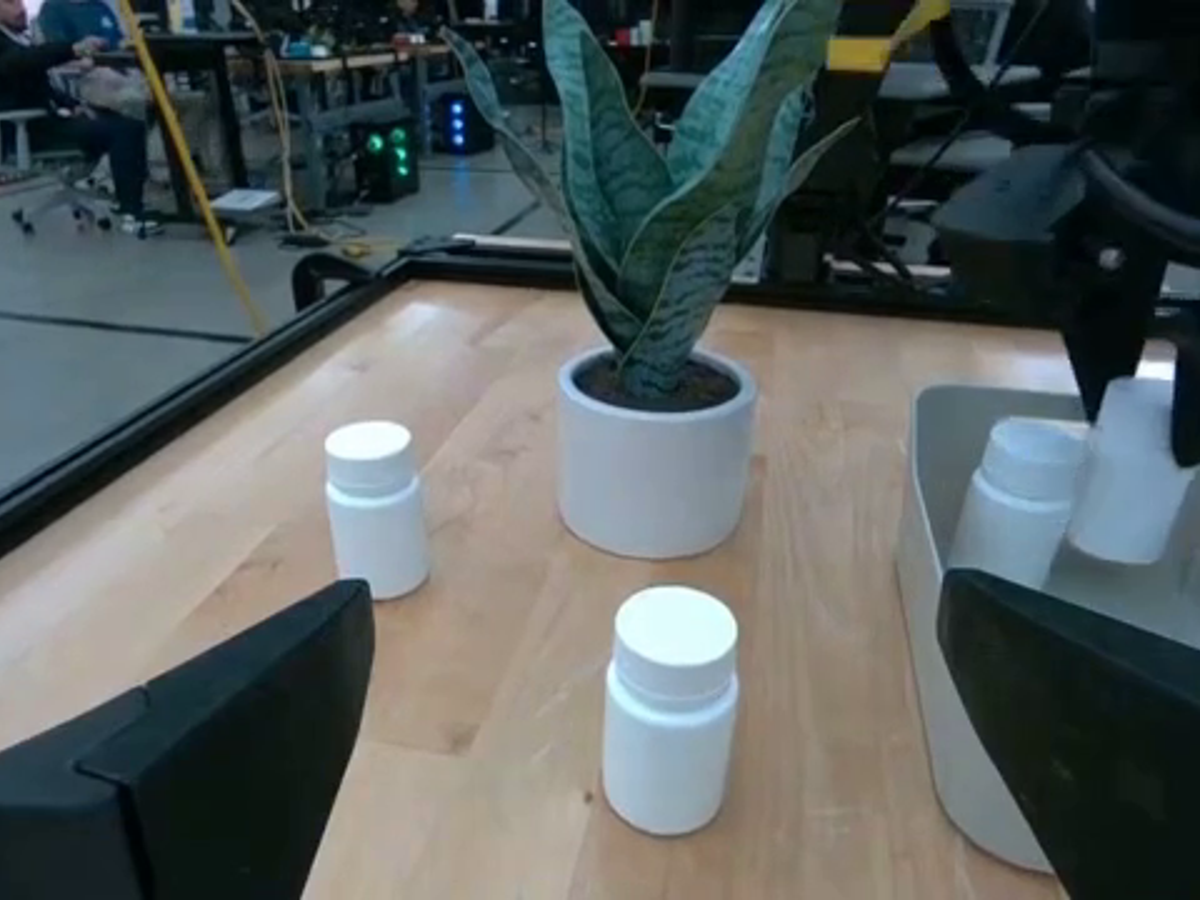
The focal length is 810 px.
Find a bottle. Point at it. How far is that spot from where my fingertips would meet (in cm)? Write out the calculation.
Where the fingertips would meet: at (652, 599), depth ≈ 11.0 cm
Bottle: at (673, 666), depth ≈ 22.6 cm
Forward = object depth - fingertip depth = 22.6 - 11.0 = 11.6 cm
Right of the fingertips ≈ 1.7 cm
Down from the fingertips ≈ 3.9 cm
Distance = sqrt(forward^2 + right^2 + down^2) = sqrt(11.6^2 + 1.7^2 + 3.9^2) = 12.4 cm
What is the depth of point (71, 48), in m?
3.733
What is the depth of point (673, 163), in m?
0.353
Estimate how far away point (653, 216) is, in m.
0.320
